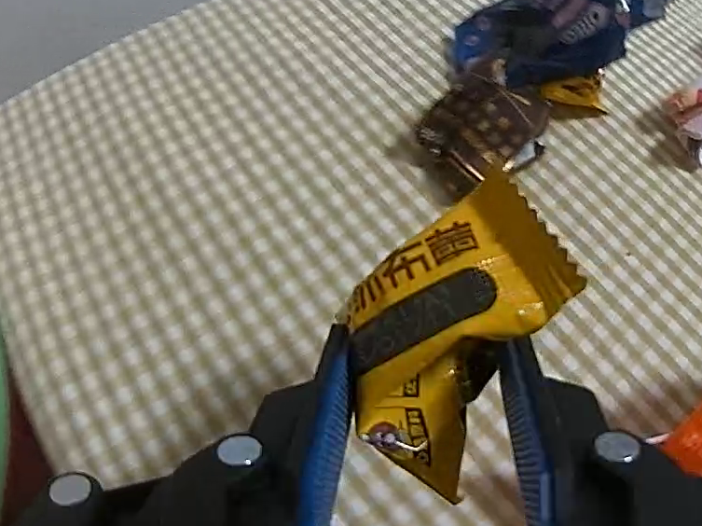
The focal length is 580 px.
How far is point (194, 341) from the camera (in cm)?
20.9
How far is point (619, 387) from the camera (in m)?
0.223
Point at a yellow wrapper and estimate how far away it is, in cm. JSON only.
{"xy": [488, 273], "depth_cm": 10.3}
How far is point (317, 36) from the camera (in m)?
0.320
